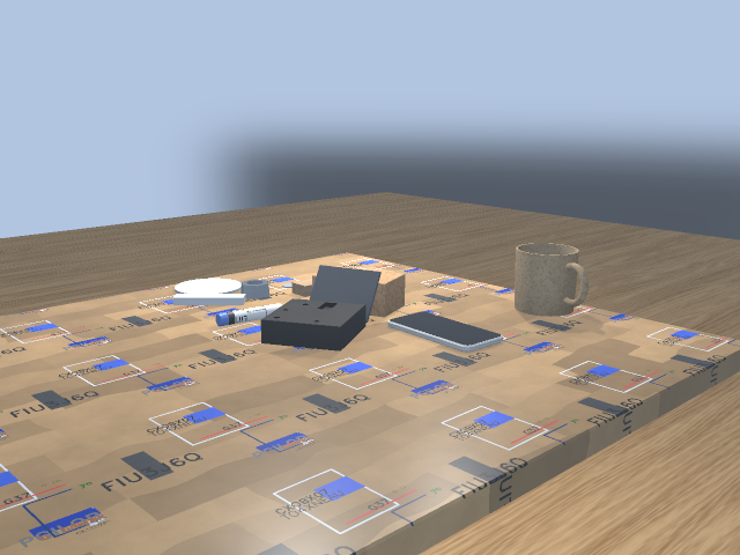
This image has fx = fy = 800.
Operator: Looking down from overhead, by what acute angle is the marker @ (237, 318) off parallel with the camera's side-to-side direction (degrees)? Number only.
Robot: 34
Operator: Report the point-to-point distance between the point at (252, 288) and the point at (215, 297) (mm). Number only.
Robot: 60
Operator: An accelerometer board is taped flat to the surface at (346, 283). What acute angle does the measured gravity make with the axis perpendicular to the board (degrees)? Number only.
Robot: 55
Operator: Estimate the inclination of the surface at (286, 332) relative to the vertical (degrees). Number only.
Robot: 0
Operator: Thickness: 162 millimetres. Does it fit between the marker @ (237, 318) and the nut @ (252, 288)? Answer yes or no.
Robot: no
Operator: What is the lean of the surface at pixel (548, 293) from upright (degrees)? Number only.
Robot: 2
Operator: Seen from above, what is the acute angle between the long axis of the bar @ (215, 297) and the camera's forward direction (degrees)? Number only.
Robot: 90
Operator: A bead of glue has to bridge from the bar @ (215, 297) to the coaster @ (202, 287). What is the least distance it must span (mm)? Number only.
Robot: 23
